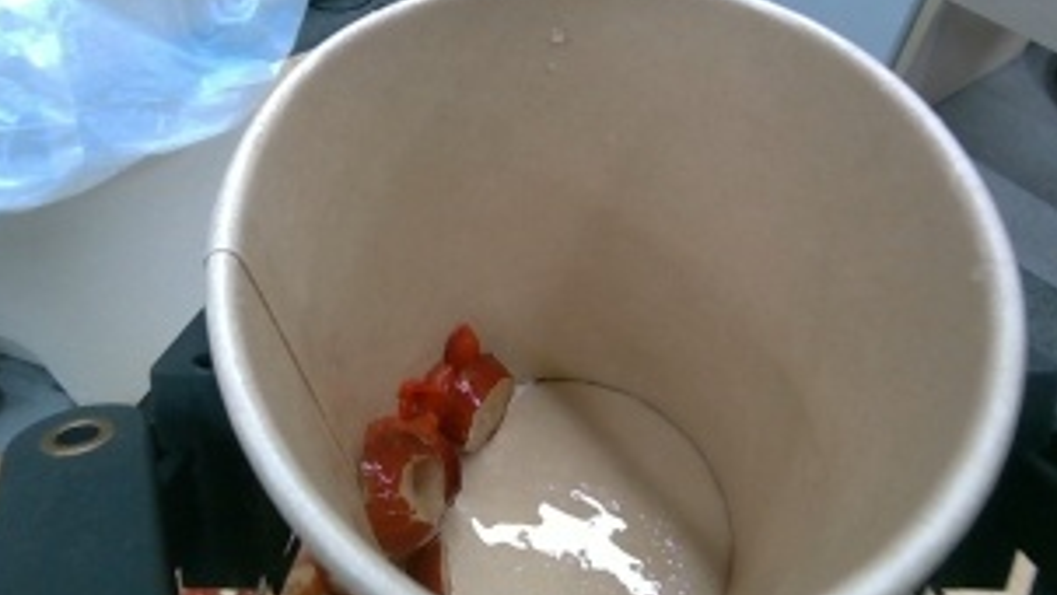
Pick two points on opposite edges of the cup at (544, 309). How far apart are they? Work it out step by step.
Physical size ≈ 7.2 cm
Edges: (208, 309), (1020, 309)
Size in pixels = 1020 - 208 = 812 px
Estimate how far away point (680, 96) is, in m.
0.10
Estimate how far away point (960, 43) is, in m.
1.51
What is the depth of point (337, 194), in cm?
9.2
